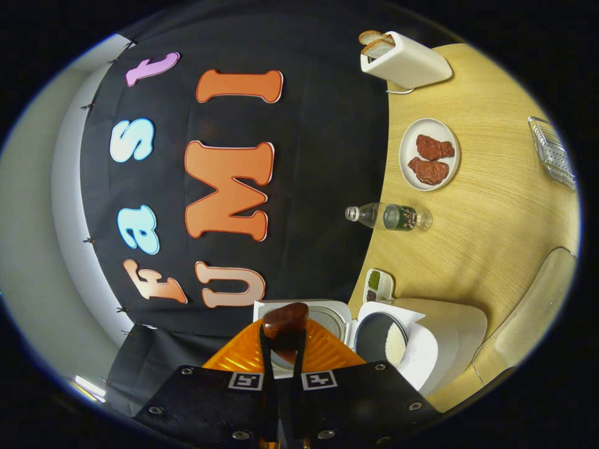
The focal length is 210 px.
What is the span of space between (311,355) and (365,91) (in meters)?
0.801

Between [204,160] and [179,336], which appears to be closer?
[204,160]

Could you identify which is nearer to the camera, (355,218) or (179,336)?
(355,218)

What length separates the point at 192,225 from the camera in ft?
2.110

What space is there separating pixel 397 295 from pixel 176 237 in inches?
31.60

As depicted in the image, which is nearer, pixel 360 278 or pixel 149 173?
pixel 149 173

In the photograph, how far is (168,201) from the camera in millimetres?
599

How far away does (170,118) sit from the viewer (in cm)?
48.3

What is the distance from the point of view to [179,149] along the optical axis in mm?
536

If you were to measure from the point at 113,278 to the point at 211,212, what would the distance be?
31.60 inches

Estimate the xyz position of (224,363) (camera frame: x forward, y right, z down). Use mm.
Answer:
(67, -33, 74)

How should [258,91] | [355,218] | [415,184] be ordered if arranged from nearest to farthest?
[355,218] → [415,184] → [258,91]

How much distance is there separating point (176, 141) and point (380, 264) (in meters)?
0.855

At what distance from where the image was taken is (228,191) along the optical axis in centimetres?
61.8

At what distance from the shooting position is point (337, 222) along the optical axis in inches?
28.56

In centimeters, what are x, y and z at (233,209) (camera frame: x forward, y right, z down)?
(64.3, -22.1, -5.9)

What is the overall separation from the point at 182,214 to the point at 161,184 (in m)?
0.148

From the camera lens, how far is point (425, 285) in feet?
1.364

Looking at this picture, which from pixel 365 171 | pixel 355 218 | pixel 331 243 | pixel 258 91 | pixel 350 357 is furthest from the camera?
pixel 331 243

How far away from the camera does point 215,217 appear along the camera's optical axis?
25.40 inches

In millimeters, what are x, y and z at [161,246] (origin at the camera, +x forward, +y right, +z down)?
(667, -556, 100)

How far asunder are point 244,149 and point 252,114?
0.457 feet

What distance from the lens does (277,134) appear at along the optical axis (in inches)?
22.58
